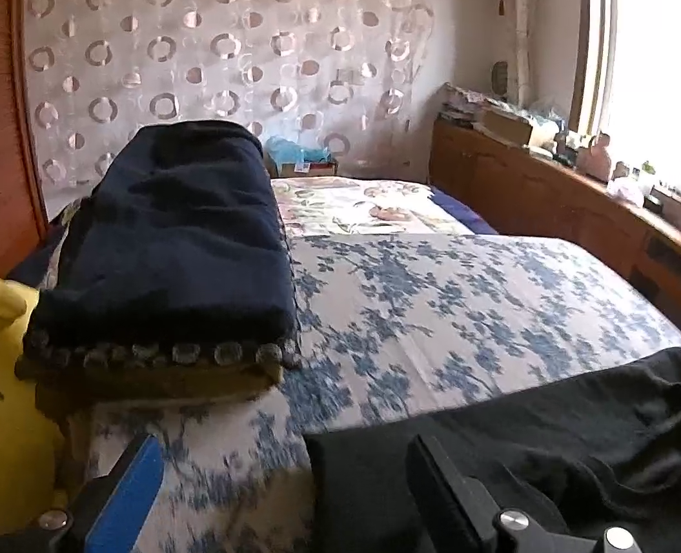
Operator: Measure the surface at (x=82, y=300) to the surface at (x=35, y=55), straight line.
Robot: 199.1 cm.
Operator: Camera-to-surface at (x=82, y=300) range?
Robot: 17.5 cm.
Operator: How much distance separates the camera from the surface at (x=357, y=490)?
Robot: 16.2 cm.
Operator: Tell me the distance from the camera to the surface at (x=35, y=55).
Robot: 126.3 cm.
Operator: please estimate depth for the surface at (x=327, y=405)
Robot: 23.0 cm.
